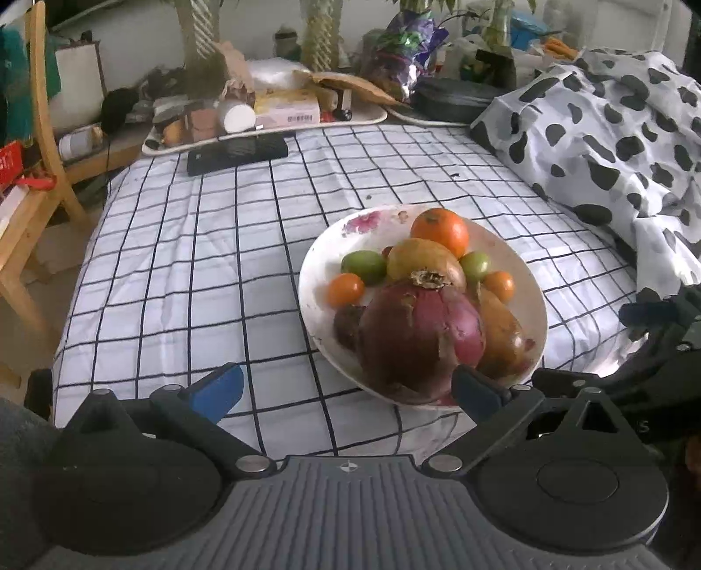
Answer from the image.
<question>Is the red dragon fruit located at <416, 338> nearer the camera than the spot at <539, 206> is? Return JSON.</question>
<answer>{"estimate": true}</answer>
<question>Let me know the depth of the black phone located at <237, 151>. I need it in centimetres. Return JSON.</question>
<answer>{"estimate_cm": 41.3}</answer>
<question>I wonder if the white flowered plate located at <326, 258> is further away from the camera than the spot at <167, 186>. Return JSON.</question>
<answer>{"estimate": false}</answer>
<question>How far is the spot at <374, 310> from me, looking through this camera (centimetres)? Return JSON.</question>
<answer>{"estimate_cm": 18.1}</answer>
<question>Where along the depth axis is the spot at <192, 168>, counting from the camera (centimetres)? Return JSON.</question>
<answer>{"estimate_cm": 38.8}</answer>
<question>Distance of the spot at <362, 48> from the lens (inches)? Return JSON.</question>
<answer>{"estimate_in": 30.7}</answer>
